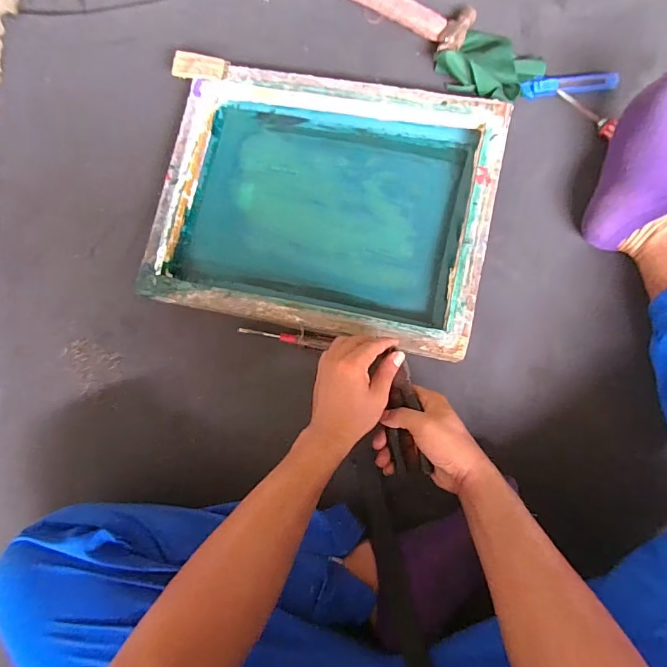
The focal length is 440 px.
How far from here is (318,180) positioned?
63.9 centimetres

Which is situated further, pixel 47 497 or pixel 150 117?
pixel 150 117

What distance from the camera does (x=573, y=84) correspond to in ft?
2.032

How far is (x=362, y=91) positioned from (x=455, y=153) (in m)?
0.159

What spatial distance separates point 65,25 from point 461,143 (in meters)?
0.611

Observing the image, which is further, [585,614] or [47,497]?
[47,497]

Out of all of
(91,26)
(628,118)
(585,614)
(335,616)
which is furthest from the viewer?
(91,26)

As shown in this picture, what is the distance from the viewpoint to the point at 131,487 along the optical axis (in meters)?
0.606

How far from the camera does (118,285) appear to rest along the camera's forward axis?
0.640 meters

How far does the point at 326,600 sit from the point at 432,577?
125 millimetres

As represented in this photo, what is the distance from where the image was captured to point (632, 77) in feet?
1.999

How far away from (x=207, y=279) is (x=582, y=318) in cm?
51.4

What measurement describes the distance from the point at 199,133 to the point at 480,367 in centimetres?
52.6

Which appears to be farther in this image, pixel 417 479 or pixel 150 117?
pixel 150 117

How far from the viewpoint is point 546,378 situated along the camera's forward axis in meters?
0.574

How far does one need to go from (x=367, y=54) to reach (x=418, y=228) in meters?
0.293

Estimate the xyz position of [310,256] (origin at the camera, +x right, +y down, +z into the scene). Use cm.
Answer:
(-3.3, -11.1, 62.9)

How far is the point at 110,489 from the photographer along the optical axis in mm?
603

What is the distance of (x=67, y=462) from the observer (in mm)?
606

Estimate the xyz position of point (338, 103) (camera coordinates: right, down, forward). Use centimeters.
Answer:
(0.7, -33.4, 63.8)

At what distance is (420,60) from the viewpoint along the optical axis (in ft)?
2.118

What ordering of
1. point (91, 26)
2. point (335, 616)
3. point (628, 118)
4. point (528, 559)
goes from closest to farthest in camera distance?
1. point (528, 559)
2. point (335, 616)
3. point (628, 118)
4. point (91, 26)

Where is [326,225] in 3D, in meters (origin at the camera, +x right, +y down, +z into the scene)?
(-0.010, -0.155, 0.628)
